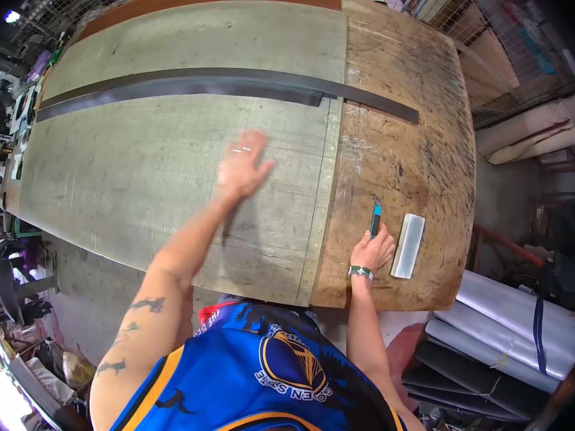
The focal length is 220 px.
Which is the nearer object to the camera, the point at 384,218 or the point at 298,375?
the point at 298,375

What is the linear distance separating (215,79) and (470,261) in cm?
226.1

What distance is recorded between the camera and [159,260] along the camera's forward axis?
0.314m

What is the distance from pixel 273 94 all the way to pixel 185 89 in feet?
0.878

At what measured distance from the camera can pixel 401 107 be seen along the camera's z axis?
571 millimetres

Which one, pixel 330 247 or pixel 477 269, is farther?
pixel 477 269

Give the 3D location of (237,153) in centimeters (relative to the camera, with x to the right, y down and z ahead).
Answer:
(-11.8, -15.1, 50.7)

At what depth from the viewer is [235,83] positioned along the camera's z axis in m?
0.520

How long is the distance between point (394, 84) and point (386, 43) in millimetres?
212

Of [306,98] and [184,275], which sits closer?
[184,275]

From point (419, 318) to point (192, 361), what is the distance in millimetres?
1910

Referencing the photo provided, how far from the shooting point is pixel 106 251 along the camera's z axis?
517 mm

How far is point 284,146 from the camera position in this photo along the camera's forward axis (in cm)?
54.3

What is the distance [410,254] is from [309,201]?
324 millimetres

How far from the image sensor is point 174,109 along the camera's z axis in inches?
20.66

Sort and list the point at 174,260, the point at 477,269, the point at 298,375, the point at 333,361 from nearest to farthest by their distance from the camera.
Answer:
the point at 298,375 → the point at 333,361 → the point at 174,260 → the point at 477,269

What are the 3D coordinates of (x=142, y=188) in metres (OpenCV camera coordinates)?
(-0.406, -0.079, 0.523)

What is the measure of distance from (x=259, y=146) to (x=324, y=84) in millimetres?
263

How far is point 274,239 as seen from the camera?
0.541m

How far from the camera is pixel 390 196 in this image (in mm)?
574

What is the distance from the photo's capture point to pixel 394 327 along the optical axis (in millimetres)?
1459

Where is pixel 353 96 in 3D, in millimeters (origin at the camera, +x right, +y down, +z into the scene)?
(197, -348, 559)

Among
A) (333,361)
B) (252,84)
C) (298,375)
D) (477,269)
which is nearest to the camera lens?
(298,375)
